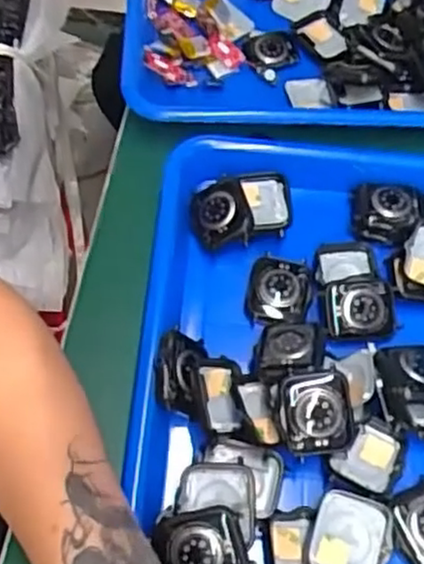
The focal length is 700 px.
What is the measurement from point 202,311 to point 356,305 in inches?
4.21

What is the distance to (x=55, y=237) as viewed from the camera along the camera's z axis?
0.721 metres

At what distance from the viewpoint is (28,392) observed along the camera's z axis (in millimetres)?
342

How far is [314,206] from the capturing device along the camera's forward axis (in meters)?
0.469

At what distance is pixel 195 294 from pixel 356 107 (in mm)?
169

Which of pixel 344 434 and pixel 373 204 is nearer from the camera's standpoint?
pixel 344 434

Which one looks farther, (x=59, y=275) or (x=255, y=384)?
(x=59, y=275)

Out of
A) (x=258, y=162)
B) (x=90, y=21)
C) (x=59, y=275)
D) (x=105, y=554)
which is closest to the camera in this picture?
(x=105, y=554)

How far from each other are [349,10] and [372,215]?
178mm

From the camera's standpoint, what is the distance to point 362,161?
45.9 cm

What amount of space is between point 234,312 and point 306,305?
0.204ft

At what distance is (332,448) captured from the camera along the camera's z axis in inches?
14.39

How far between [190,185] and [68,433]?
197 mm

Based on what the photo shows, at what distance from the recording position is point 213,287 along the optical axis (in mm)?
466

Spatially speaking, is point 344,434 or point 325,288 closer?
point 344,434

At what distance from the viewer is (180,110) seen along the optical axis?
0.470 meters

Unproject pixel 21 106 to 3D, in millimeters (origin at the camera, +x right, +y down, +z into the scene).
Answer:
(-169, -156, 621)

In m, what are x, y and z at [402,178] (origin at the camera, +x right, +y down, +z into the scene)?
(0.124, -0.068, 0.464)

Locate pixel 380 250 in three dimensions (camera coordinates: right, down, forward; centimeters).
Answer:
(10.6, -2.0, 44.8)

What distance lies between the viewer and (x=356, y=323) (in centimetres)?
41.6

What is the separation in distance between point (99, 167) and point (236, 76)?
3.026ft

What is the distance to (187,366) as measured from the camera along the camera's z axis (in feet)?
1.261

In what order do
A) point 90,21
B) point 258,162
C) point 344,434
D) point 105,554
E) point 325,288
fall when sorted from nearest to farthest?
point 105,554, point 344,434, point 325,288, point 258,162, point 90,21
